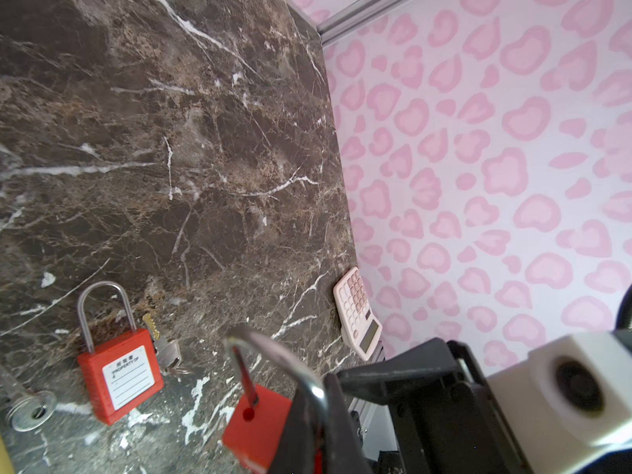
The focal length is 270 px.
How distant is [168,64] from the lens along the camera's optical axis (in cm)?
25.8

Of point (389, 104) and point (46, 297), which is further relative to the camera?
point (389, 104)

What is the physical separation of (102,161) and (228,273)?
14.6 cm

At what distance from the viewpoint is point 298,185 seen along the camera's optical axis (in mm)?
435

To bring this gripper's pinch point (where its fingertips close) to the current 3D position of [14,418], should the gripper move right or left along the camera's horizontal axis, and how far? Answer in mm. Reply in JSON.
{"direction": "left", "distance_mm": 171}

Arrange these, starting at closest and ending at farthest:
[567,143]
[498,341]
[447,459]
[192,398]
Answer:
[447,459] < [192,398] < [567,143] < [498,341]

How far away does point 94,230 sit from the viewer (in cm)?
19.4

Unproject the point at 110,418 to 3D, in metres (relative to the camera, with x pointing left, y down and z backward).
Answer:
(0.136, 0.112, -0.174)

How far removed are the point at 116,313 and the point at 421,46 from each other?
662 millimetres

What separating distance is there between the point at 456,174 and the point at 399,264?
0.754 feet

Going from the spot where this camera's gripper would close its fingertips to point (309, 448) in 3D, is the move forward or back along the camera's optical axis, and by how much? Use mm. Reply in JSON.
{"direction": "back", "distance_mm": 31}

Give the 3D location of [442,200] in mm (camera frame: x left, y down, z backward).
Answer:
(-279, -75, -588)

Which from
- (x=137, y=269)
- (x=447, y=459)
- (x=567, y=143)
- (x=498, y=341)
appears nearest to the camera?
(x=447, y=459)

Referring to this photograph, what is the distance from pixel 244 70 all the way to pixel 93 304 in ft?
1.009

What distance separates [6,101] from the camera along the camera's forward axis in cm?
16.2

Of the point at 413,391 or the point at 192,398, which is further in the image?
the point at 192,398

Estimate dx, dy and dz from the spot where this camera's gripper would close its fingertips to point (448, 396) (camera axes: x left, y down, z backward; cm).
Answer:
(-8.5, 4.3, -7.3)

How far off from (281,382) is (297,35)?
54.0cm

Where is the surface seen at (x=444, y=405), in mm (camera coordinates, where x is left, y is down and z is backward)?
(-82, 100, -169)

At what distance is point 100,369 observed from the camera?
173mm

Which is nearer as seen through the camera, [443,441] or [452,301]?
[443,441]

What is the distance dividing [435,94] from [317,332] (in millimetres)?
506

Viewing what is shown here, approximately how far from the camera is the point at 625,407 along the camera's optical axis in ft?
0.325

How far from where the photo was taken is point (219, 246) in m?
0.289

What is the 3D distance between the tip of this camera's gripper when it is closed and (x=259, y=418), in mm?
23

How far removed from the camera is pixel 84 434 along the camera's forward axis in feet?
0.582

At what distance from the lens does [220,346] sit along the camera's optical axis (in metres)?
0.276
